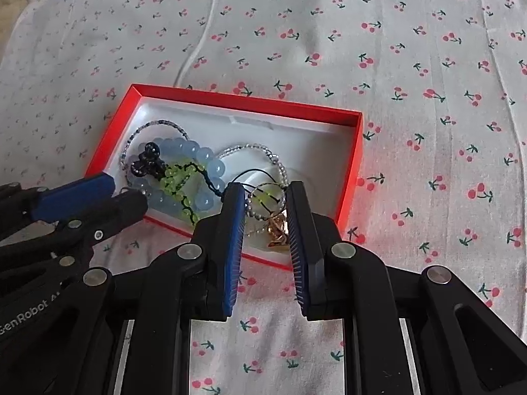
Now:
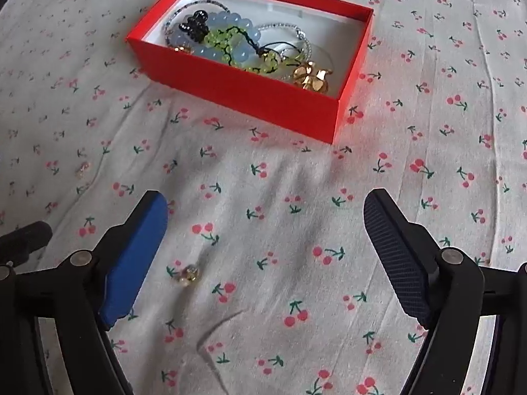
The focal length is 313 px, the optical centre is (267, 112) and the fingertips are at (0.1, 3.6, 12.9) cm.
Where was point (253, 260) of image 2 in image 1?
out of view
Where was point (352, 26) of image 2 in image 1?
[337, 134]
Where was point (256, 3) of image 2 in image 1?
[216, 116]
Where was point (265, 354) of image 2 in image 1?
out of view
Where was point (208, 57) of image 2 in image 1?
[168, 212]
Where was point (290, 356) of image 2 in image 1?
out of view
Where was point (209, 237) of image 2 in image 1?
[210, 389]
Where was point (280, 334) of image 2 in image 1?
out of view
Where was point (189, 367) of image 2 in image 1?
out of view
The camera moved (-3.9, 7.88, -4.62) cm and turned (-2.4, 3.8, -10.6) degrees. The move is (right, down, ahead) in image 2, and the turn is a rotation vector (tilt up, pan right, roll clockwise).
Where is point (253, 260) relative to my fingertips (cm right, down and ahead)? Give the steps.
Match in image 1: out of view, so can't triangulate
Depth ≈ 17.5 cm
Right of the camera ≈ -0.8 cm
Down from the camera ≈ 9.0 cm
Offset = (right, down, depth) - fingertips = (-0.8, 9.0, 17.5) - (0.1, 3.6, 12.9) = (-0.9, 5.4, 4.6) cm
Between the fingers? no
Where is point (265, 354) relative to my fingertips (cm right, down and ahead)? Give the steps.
Match in image 1: out of view, so can't triangulate
Depth ≈ 13.4 cm
Right of the camera ≈ -0.1 cm
Down from the camera ≈ 13.3 cm
Offset = (right, down, depth) - fingertips = (-0.1, 13.3, 13.4) - (0.1, 3.6, 12.9) = (-0.2, 9.7, 0.5) cm
Between the fingers? no
